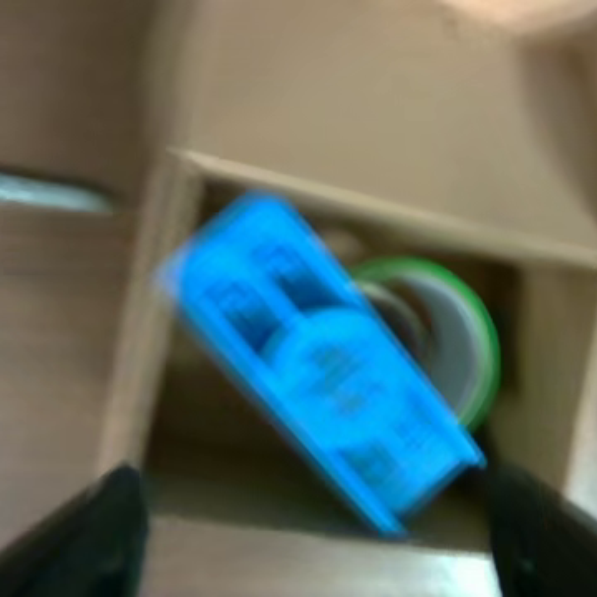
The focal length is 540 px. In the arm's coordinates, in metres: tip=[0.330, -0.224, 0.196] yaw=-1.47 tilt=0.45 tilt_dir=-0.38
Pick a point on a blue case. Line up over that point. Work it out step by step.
Blue case: pixel (279, 314)
Spot straight below the gripper: (259, 373)
Error right in the picture ≈ 0.007 m
Error up in the picture ≈ 0.021 m
Picture right, in the arm's axes = (cos(yaw), sin(yaw)) = (cos(-1.47), sin(-1.47)) = (0.101, -0.995)
Picture up, in the arm's axes = (-sin(yaw), cos(yaw)) = (0.995, 0.101)
Move = error right × picture right + error up × picture up = 0.007 × (0.101, -0.995) + 0.021 × (0.995, 0.101) = (0.022, -0.005) m
Target = tip + move = (0.330, -0.224) + (0.022, -0.005) = (0.352, -0.229) m
Length of the move = √(0.022² + (-0.005)²) = 0.023 m
Lined up already (within 0.02 m)? 0.023 ≥ 0.02, so no
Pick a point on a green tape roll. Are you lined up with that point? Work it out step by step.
Green tape roll: pixel (463, 364)
Spot straight below the gripper: (259, 373)
Error right in the picture ≈ 0.100 m
Error up in the picture ≈ -0.006 m
Picture right, in the arm's axes = (cos(yaw), sin(yaw)) = (cos(-1.47), sin(-1.47)) = (0.101, -0.995)
Picture up, in the arm's axes = (-sin(yaw), cos(yaw)) = (0.995, 0.101)
Move = error right × picture right + error up × picture up = 0.100 × (0.101, -0.995) + (-0.006) × (0.995, 0.101) = (0.004, -0.100) m
Target = tip + move = (0.330, -0.224) + (0.004, -0.100) = (0.334, -0.324) m
Length of the move = √(0.004² + (-0.100)²) = 0.100 m
Lined up (within 0.02 m)? 0.100 ≥ 0.02, so no
